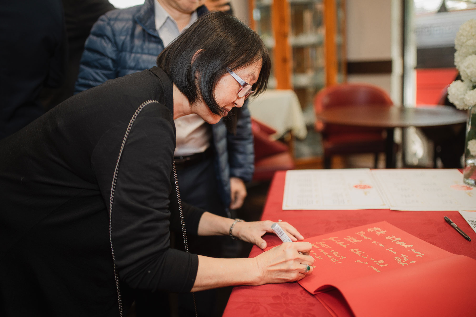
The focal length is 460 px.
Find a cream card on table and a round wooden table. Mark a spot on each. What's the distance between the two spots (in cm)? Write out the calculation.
Cream card on table: pixel (331, 190), depth ≈ 163.0 cm
Round wooden table: pixel (392, 119), depth ≈ 276.8 cm
Offset across the image ≈ 69.5 cm
Depth offset = 276.8 - 163.0 = 113.8 cm
Total distance = sqrt(offset across the image^2 + depth offset^2) = sqrt(69.5^2 + 113.8^2) = 133.3 cm
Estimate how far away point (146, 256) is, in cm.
114.6
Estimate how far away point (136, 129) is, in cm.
114.2
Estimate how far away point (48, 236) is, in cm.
125.0
